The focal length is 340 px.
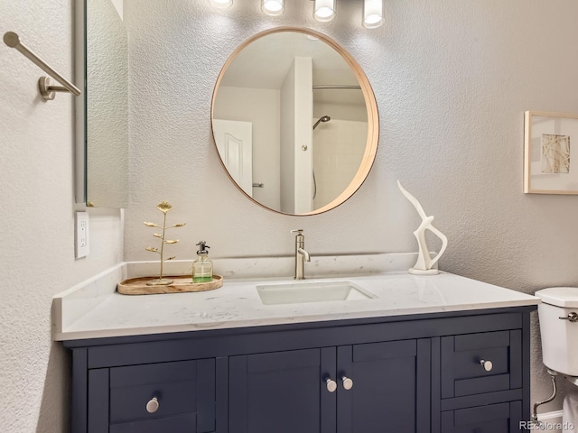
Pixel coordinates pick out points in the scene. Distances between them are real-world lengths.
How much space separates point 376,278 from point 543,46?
156cm

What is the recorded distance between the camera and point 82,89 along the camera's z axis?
942 millimetres

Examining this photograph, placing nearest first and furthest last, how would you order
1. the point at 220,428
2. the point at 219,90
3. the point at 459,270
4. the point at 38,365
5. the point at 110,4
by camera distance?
the point at 38,365 < the point at 220,428 < the point at 110,4 < the point at 219,90 < the point at 459,270

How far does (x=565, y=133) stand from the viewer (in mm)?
1820

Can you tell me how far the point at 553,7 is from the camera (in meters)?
1.83

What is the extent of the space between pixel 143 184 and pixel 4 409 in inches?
35.4

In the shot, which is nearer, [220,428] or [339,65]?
[220,428]

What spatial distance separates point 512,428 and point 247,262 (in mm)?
1083

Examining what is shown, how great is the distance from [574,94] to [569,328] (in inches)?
49.3

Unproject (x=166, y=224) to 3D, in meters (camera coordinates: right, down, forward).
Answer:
(-0.50, 0.03, 1.40)

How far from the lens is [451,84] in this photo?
5.57 feet

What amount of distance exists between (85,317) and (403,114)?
4.97ft

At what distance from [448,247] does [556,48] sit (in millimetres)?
1249

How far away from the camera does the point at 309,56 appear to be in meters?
1.55

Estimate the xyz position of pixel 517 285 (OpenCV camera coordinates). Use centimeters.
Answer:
(119, 36, 178)

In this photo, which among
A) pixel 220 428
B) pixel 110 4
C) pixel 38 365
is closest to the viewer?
pixel 38 365

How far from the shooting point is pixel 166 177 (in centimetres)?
140

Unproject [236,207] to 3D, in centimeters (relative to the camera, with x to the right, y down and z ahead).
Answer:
(-23, -4, 147)

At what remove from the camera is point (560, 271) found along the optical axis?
1.84 meters

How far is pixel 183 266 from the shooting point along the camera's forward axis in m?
1.40

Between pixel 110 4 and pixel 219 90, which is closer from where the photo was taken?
pixel 110 4

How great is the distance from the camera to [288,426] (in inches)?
37.1

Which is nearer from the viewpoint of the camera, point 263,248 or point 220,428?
point 220,428
